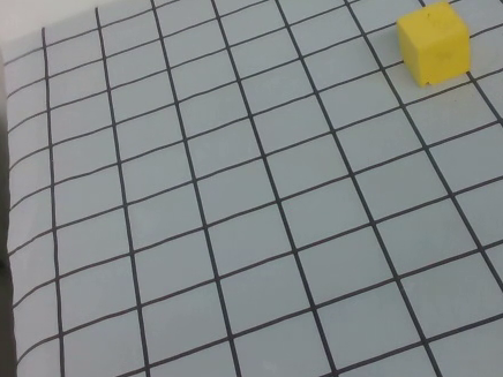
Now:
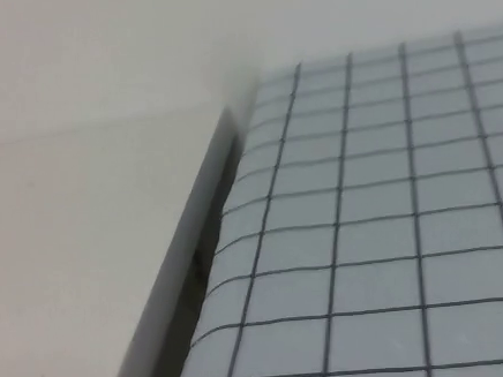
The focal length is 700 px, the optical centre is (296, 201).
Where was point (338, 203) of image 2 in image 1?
[128, 224]
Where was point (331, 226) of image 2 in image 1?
[127, 256]
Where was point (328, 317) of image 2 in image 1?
[145, 370]
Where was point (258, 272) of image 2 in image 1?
[65, 330]
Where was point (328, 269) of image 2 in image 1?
[134, 310]
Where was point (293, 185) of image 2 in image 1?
[76, 207]
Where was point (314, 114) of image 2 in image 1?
[76, 103]
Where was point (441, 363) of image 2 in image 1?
out of view
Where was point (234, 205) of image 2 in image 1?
[19, 243]
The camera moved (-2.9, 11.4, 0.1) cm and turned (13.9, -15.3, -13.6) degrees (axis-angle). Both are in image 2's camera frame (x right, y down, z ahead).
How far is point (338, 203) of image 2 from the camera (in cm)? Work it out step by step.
Match in image 1: (128, 224)
Lens distortion: small
Without the rotation = (128, 224) rotated by (-13.9, 15.3, 13.6) degrees = (294, 376)
Disparity in y = 376 − 203 = 173 px
Pixels from centre = 376 − 201 = 175 px
Depth = (focal length × move down − pixels from centre × move ahead) ÷ disparity = (700 × 11.4 − 175 × 0.1) ÷ 173 = (7980 − 17.5) ÷ 173 = 7962.5 ÷ 173 = 46.0 cm
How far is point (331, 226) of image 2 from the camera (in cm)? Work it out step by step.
Match in image 1: (127, 256)
Lens distortion: small
Without the rotation = (127, 256) rotated by (-13.9, 15.3, 13.6) degrees = (284, 408)
Disparity in y = 408 − 226 = 182 px
Pixels from centre = 408 − 201 = 207 px
Depth = (focal length × move down − pixels from centre × move ahead) ÷ disparity = (700 × 11.4 − 207 × 0.1) ÷ 182 = (7980 − 20.7) ÷ 182 = 7959.3 ÷ 182 = 43.7 cm
